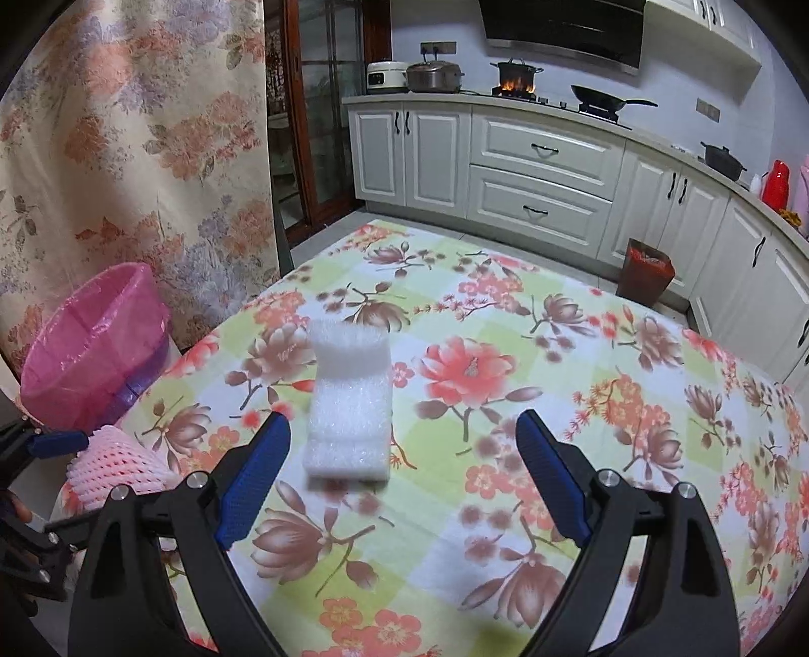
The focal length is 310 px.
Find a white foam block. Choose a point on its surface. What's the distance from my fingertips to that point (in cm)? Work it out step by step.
Where the fingertips would meet: pixel (405, 418), depth ~ 12.9 cm
White foam block: pixel (352, 400), depth ~ 19.2 cm
Ahead = object depth - fingertip depth = 19.2 - 12.9 = 6.3 cm
Right of the fingertips ~ -3.3 cm
Down from the fingertips ~ 0.6 cm
Distance = sqrt(ahead**2 + right**2 + down**2) = sqrt(6.3**2 + (-3.3)**2 + 0.6**2) = 7.1 cm
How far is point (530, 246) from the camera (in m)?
1.502
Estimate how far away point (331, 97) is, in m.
1.556
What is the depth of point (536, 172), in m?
1.220
